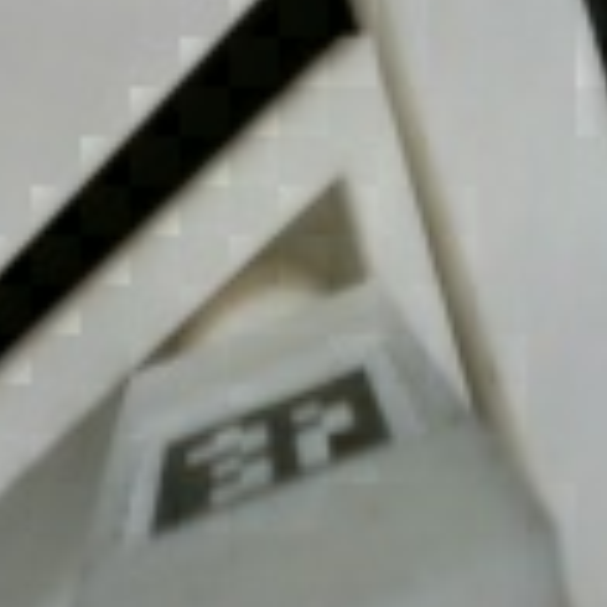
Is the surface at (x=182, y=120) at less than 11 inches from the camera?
yes
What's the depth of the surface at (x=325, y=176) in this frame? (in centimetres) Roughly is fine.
It's roughly 12 centimetres from the lens.
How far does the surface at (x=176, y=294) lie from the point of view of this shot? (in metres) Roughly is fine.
It's about 0.12 metres away.
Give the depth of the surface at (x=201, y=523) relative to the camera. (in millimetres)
I'd estimate 77 millimetres.
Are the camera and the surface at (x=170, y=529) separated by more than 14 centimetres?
no
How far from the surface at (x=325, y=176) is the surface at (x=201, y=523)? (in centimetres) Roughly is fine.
5 centimetres
